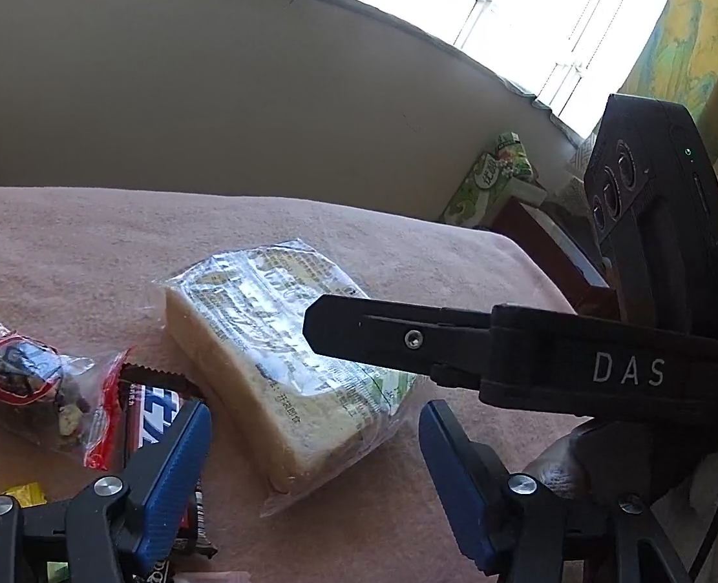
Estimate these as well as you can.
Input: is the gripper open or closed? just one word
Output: open
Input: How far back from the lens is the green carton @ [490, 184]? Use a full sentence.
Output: In this image, the depth of the green carton @ [490, 184] is roughly 91.2 centimetres.
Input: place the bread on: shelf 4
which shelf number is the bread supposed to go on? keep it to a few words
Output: shelf 4
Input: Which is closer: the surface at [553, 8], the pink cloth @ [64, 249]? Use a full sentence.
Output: Between the surface at [553, 8] and the pink cloth @ [64, 249], the one closer to the camera is the pink cloth @ [64, 249].
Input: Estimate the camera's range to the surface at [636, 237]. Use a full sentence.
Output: In this image, the depth of the surface at [636, 237] is roughly 11.4 centimetres.
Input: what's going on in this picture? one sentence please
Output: a gripper with blue-padded fingers is over a pink fuzzy cloth with a clear-wrapped loaf of bread and some packaged snacks on it, near a wall and a bright window.
